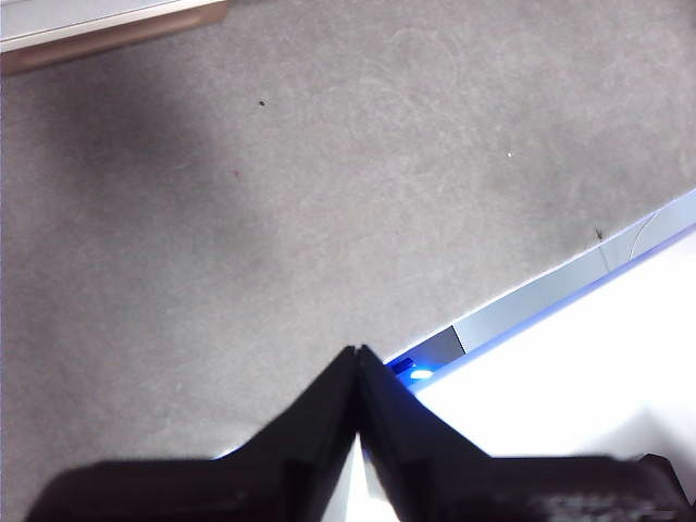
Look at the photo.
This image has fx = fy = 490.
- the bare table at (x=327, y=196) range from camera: 316 millimetres
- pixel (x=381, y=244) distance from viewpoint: 323 millimetres
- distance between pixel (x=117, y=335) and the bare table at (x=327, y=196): 145 millimetres
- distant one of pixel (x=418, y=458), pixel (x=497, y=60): Pixel (x=497, y=60)
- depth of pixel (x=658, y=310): 388 millimetres
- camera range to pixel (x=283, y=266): 301 millimetres
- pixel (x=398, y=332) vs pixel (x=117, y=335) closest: Pixel (x=117, y=335)
